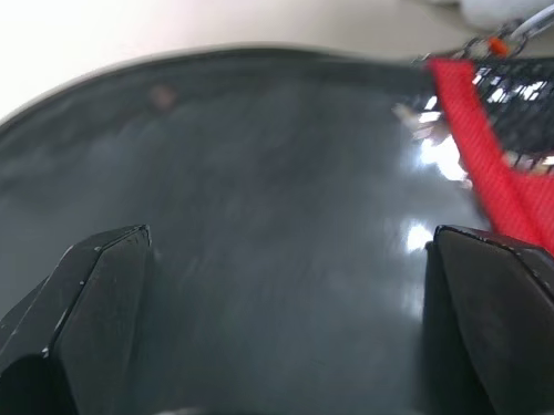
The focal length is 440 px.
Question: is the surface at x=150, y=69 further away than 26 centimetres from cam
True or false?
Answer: false

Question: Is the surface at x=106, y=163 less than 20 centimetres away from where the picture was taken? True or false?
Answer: true

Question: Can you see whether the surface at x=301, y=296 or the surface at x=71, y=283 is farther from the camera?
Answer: the surface at x=301, y=296

